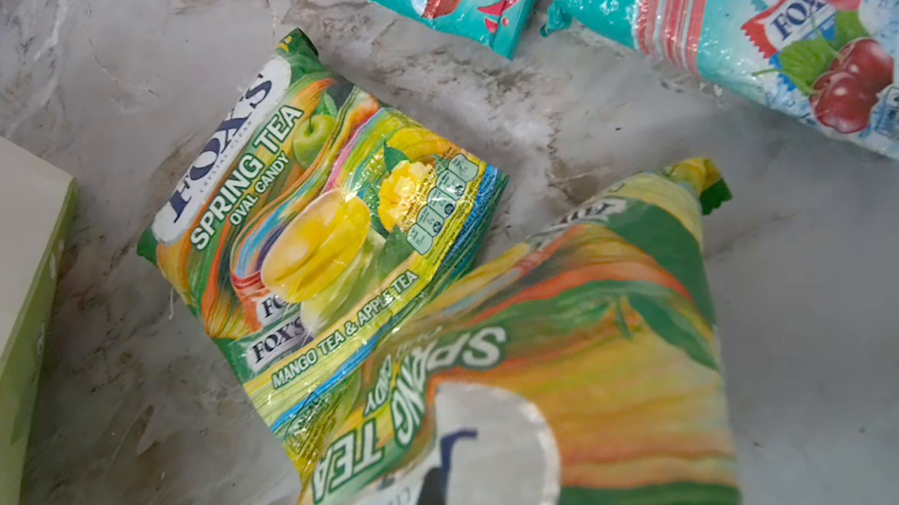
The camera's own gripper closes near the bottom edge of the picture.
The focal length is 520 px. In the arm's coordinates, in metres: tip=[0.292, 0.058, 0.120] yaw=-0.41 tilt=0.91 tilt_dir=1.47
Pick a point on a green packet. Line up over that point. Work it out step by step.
Green packet: pixel (324, 215)
Where the gripper would land: (556, 456)
Gap right in the picture ≈ -0.087 m
Gap up in the picture ≈ 0.088 m
Picture right, in the arm's axes = (cos(yaw), sin(yaw)) = (cos(-0.41), sin(-0.41)) = (0.917, -0.399)
Picture up, in the arm's axes = (-sin(yaw), cos(yaw)) = (0.399, 0.917)
Move = gap right * picture right + gap up * picture up = -0.087 * (0.917, -0.399) + 0.088 * (0.399, 0.917) = (-0.045, 0.115) m
Goal = tip + move = (0.292, 0.058) + (-0.045, 0.115) = (0.247, 0.173) m
Length of the move = sqrt((-0.045)^2 + 0.115^2) = 0.123 m
Lined up already (within 0.02 m)? 0.123 >= 0.02, so no
